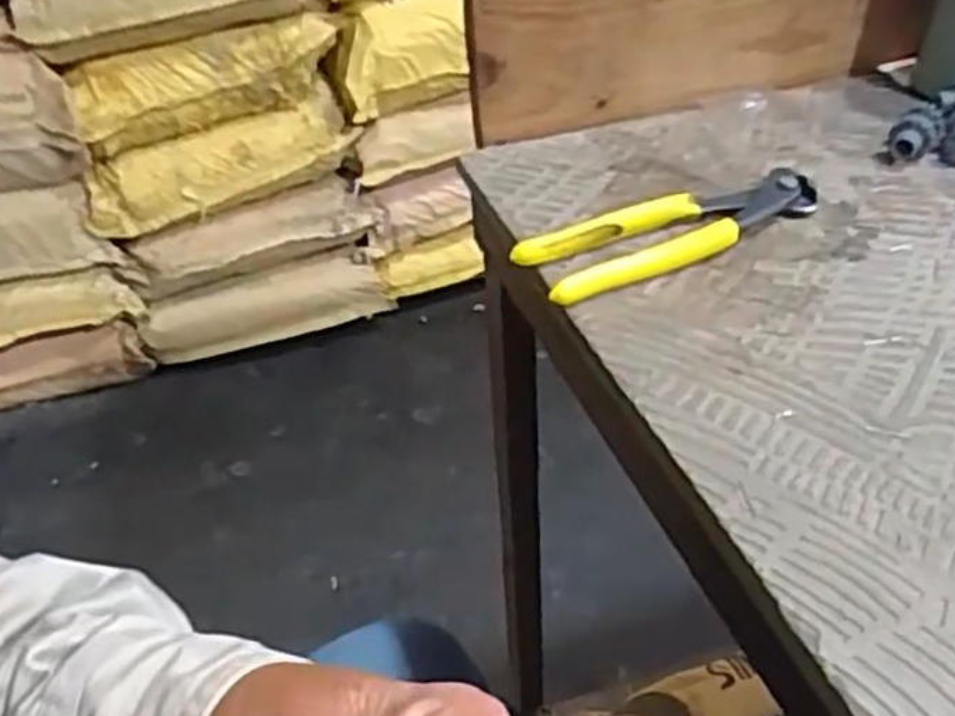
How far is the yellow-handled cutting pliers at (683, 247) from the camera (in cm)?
46.8
